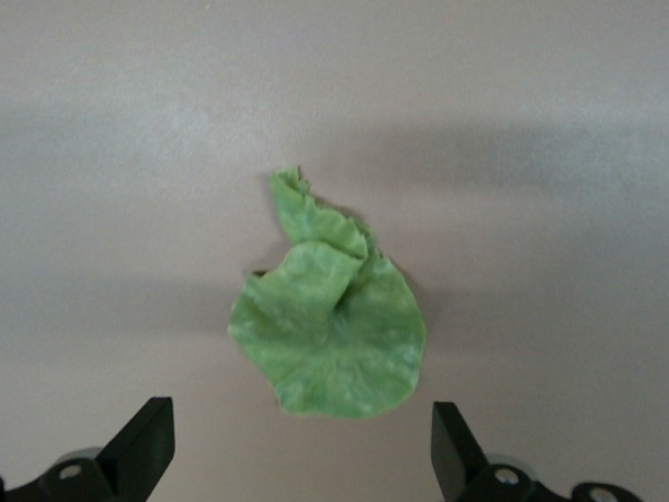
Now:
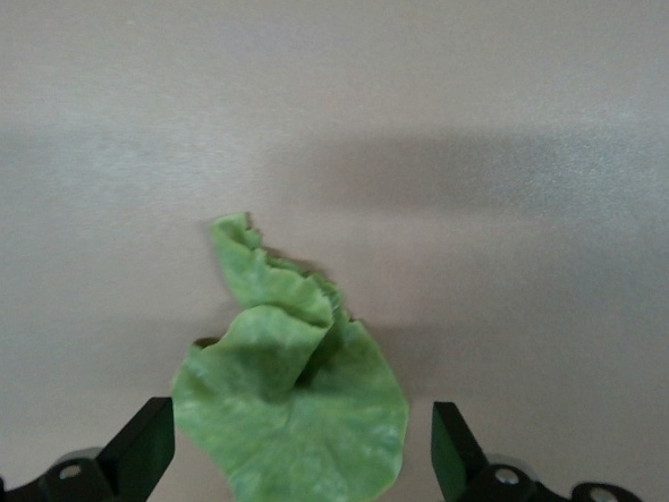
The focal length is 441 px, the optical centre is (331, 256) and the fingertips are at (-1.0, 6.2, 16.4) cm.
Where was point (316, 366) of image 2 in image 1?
[352, 292]
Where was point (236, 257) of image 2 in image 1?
[289, 202]
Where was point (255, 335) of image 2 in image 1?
[304, 266]
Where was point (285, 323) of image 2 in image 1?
[329, 256]
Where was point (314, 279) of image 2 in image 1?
[353, 220]
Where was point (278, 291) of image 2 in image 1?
[324, 230]
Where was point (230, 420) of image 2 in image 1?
[279, 338]
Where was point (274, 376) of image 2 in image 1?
[318, 300]
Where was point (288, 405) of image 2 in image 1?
[328, 325]
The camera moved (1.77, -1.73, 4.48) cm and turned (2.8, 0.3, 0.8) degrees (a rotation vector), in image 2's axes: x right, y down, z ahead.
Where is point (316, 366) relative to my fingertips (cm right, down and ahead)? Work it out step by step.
Match in image 1: (352, 292)
Lens distortion: small
With the camera's turn undone = (352, 292) rotated by (-2.8, -0.3, -0.8) degrees = (350, 314)
Shift in y = 314 − 366 = -52 px
Pixels from centre = 314 − 256 = 58 px
Depth = (focal length × move down − pixels from centre × move ahead) / shift = (441 × (-1.73) − 58 × 4.48) / (-52) = (-762.93 − 259.84) / (-52) = -1022.77 / (-52) = 19.7 cm
Right of the camera = (x − centre x) × depth / focal length = (316 − 331) × 19.7 / 441 = -0.7 cm
Down from the camera = (y − centre y) × depth / focal length = (366 − 256) × 19.7 / 441 = 4.9 cm
Offset = (right, down, depth) − fingertips = (-0.7, 4.9, 19.7) − (-1.0, 6.2, 16.4) = (0.3, -1.3, 3.3) cm
Would the fingertips close on that exact spot? no
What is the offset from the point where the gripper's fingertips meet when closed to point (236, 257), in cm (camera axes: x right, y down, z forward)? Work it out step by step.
Match in image 1: (289, 202)
Lens distortion: small
With the camera's turn undone = (289, 202) rotated by (-2.8, -0.3, -0.8) degrees = (286, 224)
Shift in x = 286 − 236 = 50 px
Pixels from centre = 286 − 331 = -45 px
Depth = (focal length × move right − pixels from centre × move ahead) / shift = (441 × 1.77 − (-45) × 4.48) / 50 = (780.57 − (-201.6)) / 50 = 982.17 / 50 = 19.6 cm
Right of the camera = (x − centre x) × depth / focal length = (236 − 331) × 19.6 / 441 = -4.2 cm
Down from the camera = (y − centre y) × depth / focal length = (257 − 256) × 19.6 / 441 = 0.0 cm
Offset = (right, down, depth) − fingertips = (-4.2, 0.0, 19.6) − (-1.0, 6.2, 16.4) = (-3.2, -6.2, 3.2) cm
Would the fingertips close on that exact spot? no
